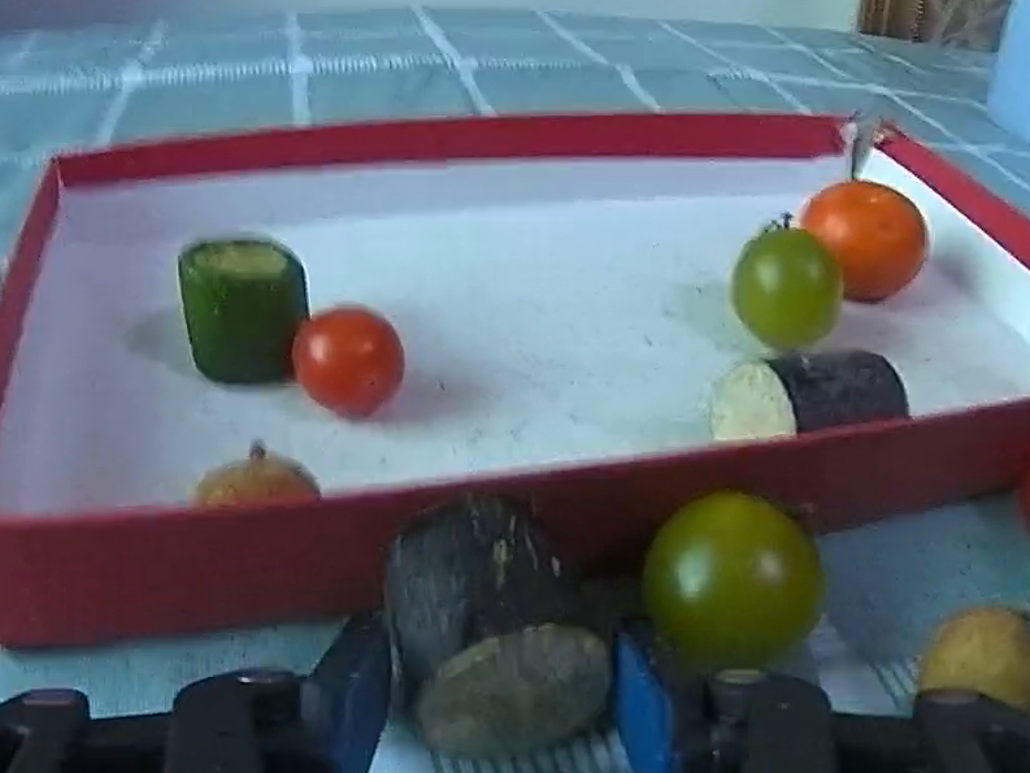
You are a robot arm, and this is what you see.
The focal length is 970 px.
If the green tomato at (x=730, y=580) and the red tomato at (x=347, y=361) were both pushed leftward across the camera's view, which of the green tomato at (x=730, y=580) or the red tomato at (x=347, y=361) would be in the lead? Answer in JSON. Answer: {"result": "the red tomato"}
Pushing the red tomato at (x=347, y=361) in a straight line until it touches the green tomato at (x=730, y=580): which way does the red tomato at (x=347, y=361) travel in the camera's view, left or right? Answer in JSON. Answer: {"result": "right"}
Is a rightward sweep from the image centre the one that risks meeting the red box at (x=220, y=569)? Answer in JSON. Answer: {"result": "no"}
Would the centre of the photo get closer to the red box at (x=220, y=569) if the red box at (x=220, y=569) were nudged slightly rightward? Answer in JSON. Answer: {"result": "yes"}
